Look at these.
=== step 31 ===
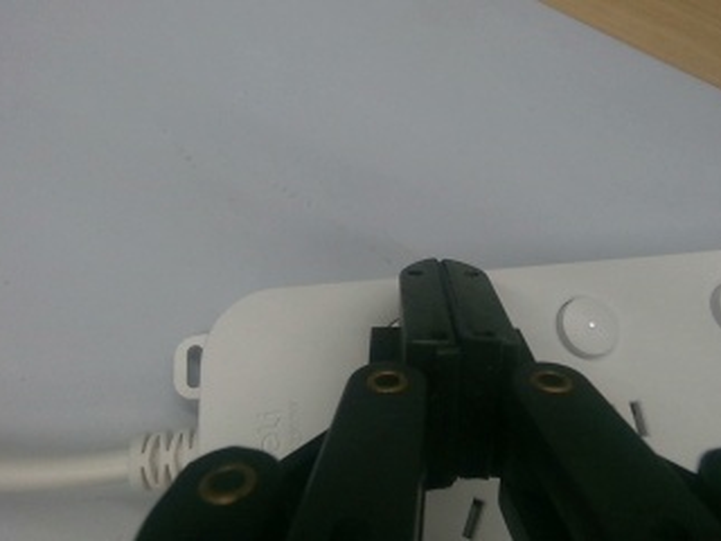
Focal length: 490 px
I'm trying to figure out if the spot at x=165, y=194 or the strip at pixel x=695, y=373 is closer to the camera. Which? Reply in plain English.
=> The strip at pixel x=695, y=373 is closer to the camera.
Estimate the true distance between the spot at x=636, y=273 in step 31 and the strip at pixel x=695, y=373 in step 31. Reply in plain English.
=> My estimate is 2.8 centimeters.
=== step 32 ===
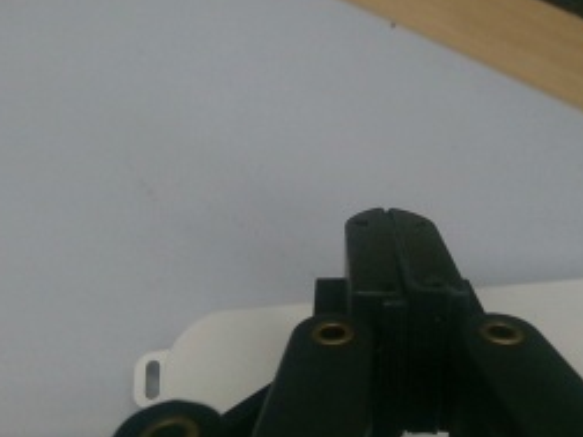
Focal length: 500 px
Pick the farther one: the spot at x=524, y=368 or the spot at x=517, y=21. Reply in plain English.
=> The spot at x=517, y=21 is deeper.
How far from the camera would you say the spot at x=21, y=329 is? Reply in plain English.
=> 16.5 centimeters, roughly.
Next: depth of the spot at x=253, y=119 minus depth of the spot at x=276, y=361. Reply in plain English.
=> By about 8.1 centimeters.
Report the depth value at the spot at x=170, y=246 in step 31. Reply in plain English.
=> The depth is 15.3 centimeters.
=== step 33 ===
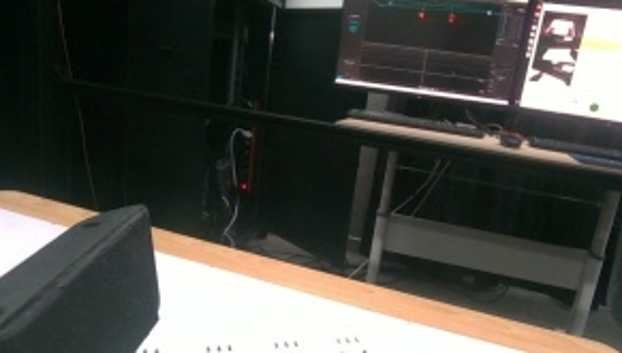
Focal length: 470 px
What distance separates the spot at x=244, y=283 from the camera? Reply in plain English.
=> About 44.9 centimeters from the camera.
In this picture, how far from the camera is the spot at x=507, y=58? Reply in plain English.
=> Estimated at 162.0 centimeters.
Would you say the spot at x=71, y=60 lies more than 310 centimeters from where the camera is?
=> No
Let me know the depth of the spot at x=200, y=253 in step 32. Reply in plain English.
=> Somewhere near 18.2 centimeters.
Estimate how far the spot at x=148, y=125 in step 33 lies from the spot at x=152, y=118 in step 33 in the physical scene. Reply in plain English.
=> Best guess: 3.0 centimeters.
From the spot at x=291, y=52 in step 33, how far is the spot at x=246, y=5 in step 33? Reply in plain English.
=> Just about 29.2 centimeters.
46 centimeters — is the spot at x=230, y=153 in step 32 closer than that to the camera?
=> Yes
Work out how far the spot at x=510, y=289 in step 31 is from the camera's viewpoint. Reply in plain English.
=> It's 12.1 centimeters away.
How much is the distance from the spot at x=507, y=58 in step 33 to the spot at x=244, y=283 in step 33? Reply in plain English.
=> About 148.9 centimeters, straight-line.
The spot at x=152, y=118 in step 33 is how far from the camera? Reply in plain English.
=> 169.8 centimeters or so.
